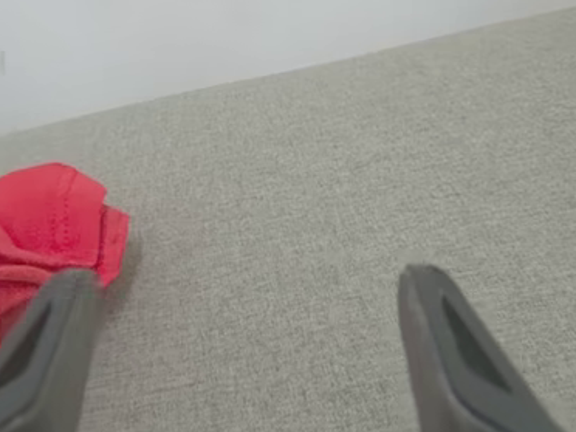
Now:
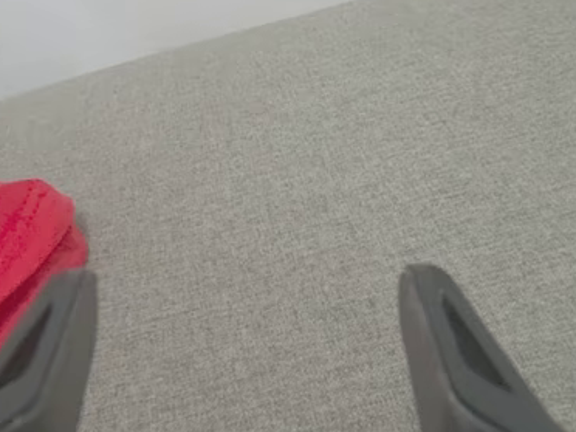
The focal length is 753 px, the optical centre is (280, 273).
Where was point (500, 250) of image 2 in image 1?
[515, 337]
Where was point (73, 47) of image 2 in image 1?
[81, 81]
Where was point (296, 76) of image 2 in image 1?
[308, 135]
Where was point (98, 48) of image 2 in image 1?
[105, 84]
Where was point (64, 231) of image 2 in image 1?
hidden
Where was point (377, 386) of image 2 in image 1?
out of view
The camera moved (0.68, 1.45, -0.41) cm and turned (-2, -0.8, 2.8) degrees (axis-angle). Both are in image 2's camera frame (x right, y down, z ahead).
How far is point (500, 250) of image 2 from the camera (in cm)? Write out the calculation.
Same point in image 1: (515, 337)
Lens distortion: small
Corrected for the turn = (515, 337) rotated by (2, 0.8, -2.8) degrees = (528, 299)
Shift in y = 299 − 250 = 49 px
Pixels from centre = 299 − 273 = 26 px
Depth = (focal length × move down − pixels from centre × move ahead) ÷ shift = (753 × 1.45 − 26 × (-0.41)) ÷ 49 = (1091.85 − (-10.66)) ÷ 49 = 1102.51 ÷ 49 = 22.5 cm
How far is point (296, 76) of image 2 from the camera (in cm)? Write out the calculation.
Same point in image 1: (308, 135)
Lens distortion: small
Corrected for the turn = (308, 135) rotated by (2, 0.8, -2.8) degrees = (311, 106)
Shift in y = 106 − 76 = 30 px
Pixels from centre = 106 − 273 = -167 px
Depth = (focal length × move down − pixels from centre × move ahead) ÷ shift = (753 × 1.45 − (-167) × (-0.41)) ÷ 30 = (1091.85 − 68.47) ÷ 30 = 1023.38 ÷ 30 = 34.1 cm
